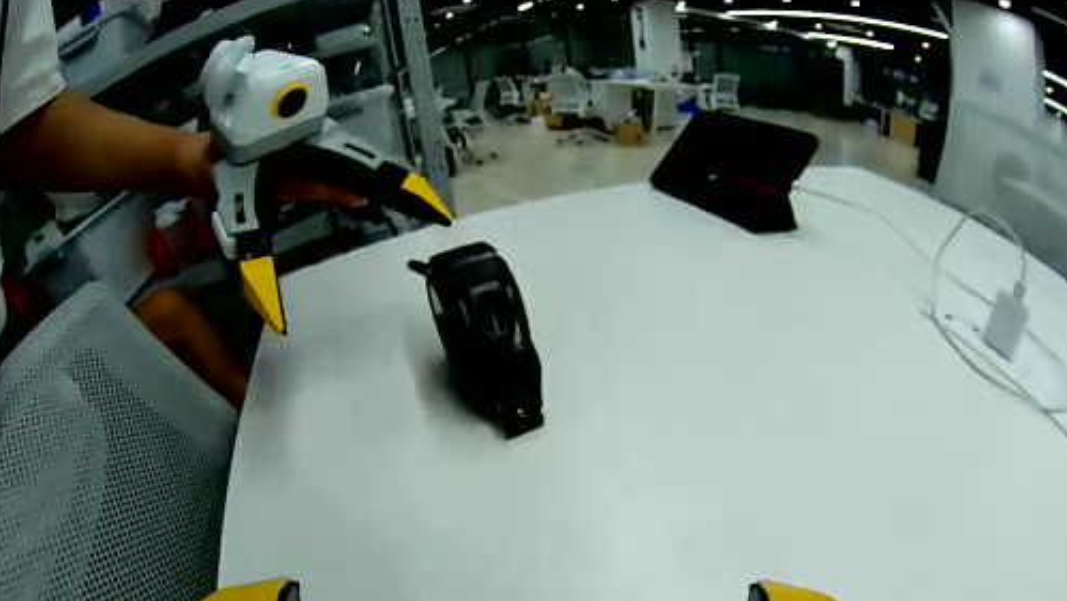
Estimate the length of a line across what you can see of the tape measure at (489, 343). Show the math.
True span: about 11.5 cm
Endpoints: (453, 248), (525, 433)
Span in pixels = sqrt((525 - 453)^2 + (433 - 248)^2) = 199 px
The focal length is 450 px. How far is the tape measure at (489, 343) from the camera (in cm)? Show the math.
Depth = focal length * true span / span in pixels = 450 * 11.5 / 199 = 26.0 cm
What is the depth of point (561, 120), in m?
4.221
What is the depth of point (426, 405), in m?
0.281
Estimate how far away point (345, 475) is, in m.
0.241
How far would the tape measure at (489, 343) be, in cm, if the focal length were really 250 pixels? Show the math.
Depth = focal length * true span / span in pixels = 250 * 11.5 / 199 = 14.4 cm
